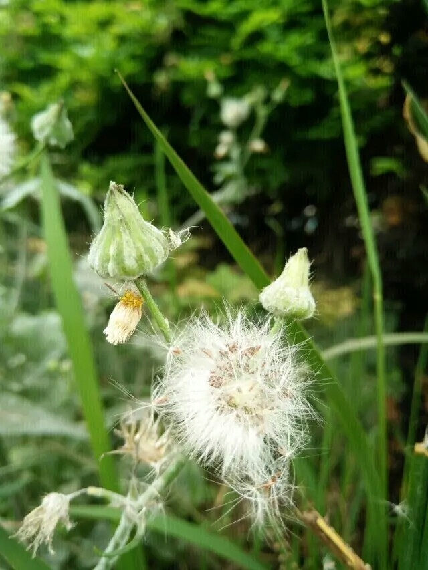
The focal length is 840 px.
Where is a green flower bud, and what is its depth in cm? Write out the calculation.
Pixel: (126, 240)
Edge pixels: (115, 182), (132, 278)
Apparent span = sqrt((132 - 115)^2 + (278 - 182)^2) = 97 px
True span ≈ 1.8 cm
Distance from the camera = focal length * true span / apparent span = 840 * 1.8 / 97 = 15.6 cm
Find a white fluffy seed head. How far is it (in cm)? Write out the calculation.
Pixel: (237, 401)
Edge pixels: (202, 313), (273, 514)
Apparent span = sqrt((273 - 202)^2 + (514 - 313)^2) = 213 px
True span ≈ 4.2 cm
Distance from the camera = focal length * true span / apparent span = 840 * 4.2 / 213 = 16.6 cm
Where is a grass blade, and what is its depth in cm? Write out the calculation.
Pixel: (295, 327)
Edge pixels: (118, 73), (379, 494)
Apparent span = sqrt((379 - 118)^2 + (494 - 73)^2) = 495 px
True span ≈ 10.2 cm
Distance from the camera = focal length * true span / apparent span = 840 * 10.2 / 495 = 17.3 cm
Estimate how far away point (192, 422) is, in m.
0.162
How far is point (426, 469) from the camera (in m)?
0.157
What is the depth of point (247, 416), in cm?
16.1
